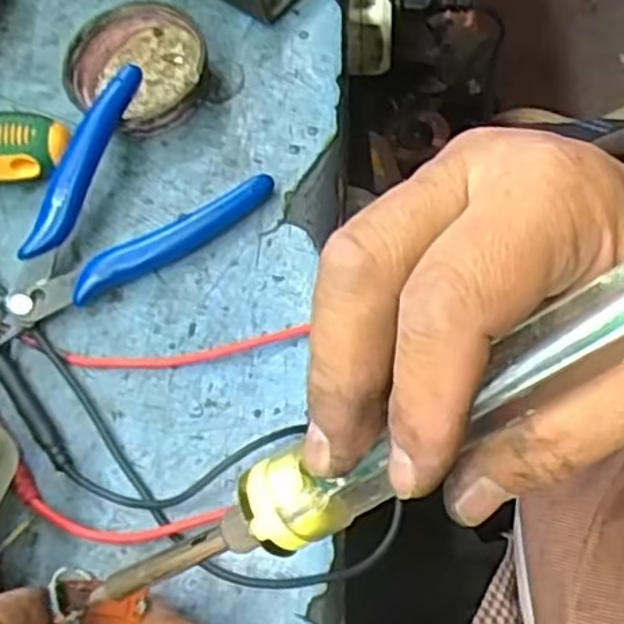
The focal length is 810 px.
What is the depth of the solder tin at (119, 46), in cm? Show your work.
Endpoints: (63, 67), (207, 67)
Physical span ≈ 6.5 cm
Span in the image = 207 − 63 = 144 px
Depth = focal length × physical span / span in the image = 810 × 6.5 / 144 = 36.6 cm
